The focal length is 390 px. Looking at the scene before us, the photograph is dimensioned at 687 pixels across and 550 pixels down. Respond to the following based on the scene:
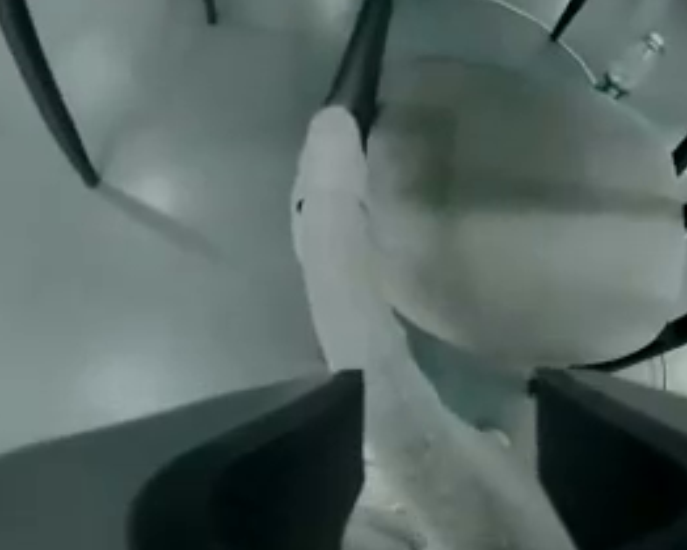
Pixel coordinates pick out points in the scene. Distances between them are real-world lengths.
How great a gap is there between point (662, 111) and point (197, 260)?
1449mm

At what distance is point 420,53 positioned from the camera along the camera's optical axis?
0.950 m

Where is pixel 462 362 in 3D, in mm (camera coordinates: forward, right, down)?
(794, 234, 185)

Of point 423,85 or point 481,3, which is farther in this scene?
point 481,3

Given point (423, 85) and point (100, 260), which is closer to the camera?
point (423, 85)

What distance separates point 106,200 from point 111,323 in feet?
0.827

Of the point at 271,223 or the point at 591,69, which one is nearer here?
the point at 271,223

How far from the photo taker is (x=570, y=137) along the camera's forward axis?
40.2cm

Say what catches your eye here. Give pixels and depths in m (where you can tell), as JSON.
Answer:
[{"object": "grey backrest", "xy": [334, 231]}, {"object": "chair", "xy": [525, 213], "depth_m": 0.385}, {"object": "dark table legs", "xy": [17, 9]}]

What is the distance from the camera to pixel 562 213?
1.270 feet

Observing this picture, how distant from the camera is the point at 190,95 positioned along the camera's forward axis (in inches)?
34.70

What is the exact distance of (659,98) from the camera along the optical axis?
3.246 ft

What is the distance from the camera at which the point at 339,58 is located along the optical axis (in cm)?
92.7

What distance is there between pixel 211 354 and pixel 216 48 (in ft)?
2.365

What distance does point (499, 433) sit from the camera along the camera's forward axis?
75.7 centimetres

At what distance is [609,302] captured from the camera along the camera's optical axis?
0.377 meters

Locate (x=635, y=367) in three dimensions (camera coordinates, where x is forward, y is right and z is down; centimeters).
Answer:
(78.6, 66.5, 25.7)

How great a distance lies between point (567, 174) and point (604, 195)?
2.18 inches
